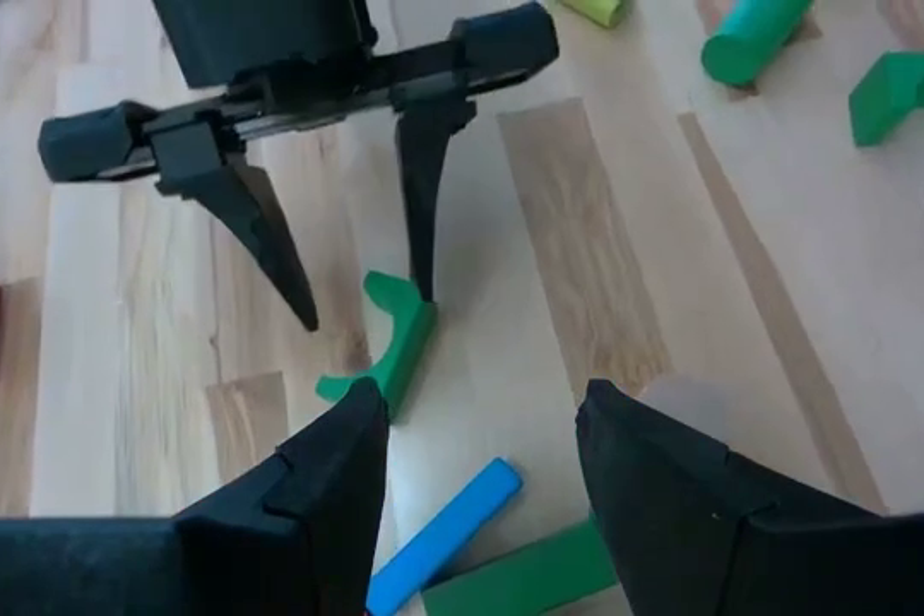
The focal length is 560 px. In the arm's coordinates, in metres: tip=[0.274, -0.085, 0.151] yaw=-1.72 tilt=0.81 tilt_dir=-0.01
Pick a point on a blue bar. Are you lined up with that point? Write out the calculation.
Blue bar: at (495, 486)
Spot straight below the gripper: (500, 492)
Gap right in the picture ~ -0.001 m
Gap up in the picture ~ 0.002 m
Picture right, in the arm's axes = (cos(yaw), sin(yaw)) = (cos(-1.72), sin(-1.72)) = (-0.149, -0.989)
Picture up, in the arm's axes = (-sin(yaw), cos(yaw)) = (0.989, -0.149)
Move = gap right * picture right + gap up * picture up = -0.001 * (-0.149, -0.989) + 0.002 * (0.989, -0.149) = (0.002, 0.001) m
New position = tip + move = (0.274, -0.085) + (0.002, 0.001) = (0.276, -0.084) m
Length of the move = sqrt(0.002**2 + 0.001**2) = 0.002 m
Lined up (within 0.02 m)? 0.002 < 0.02, so yes
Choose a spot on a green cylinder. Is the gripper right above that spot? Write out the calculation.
Green cylinder: at (741, 48)
Spot straight below the gripper: (500, 492)
Gap right in the picture ~ 0.128 m
Gap up in the picture ~ 0.200 m
Picture right, in the arm's axes = (cos(yaw), sin(yaw)) = (cos(-1.72), sin(-1.72)) = (-0.149, -0.989)
Picture up, in the arm's axes = (-sin(yaw), cos(yaw)) = (0.989, -0.149)
Move = gap right * picture right + gap up * picture up = 0.128 * (-0.149, -0.989) + 0.200 * (0.989, -0.149) = (0.179, -0.156) m
New position = tip + move = (0.274, -0.085) + (0.179, -0.156) = (0.453, -0.241) m
Length of the move = sqrt(0.179**2 + (-0.156)**2) = 0.237 m
Lined up (within 0.02 m)? 0.237 >= 0.02, so no
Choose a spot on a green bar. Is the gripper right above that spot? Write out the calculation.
Green bar: at (558, 570)
Spot straight below the gripper: (500, 492)
Gap right in the picture ~ 0.020 m
Gap up in the picture ~ -0.027 m
Picture right, in the arm's axes = (cos(yaw), sin(yaw)) = (cos(-1.72), sin(-1.72)) = (-0.149, -0.989)
Picture up, in the arm's axes = (-sin(yaw), cos(yaw)) = (0.989, -0.149)
Move = gap right * picture right + gap up * picture up = 0.020 * (-0.149, -0.989) + (-0.027) * (0.989, -0.149) = (-0.030, -0.016) m
New position = tip + move = (0.274, -0.085) + (-0.030, -0.016) = (0.244, -0.101) m
Length of the move = sqrt((-0.030)**2 + (-0.016)**2) = 0.034 m
Lined up (within 0.02 m)? 0.034 >= 0.02, so no
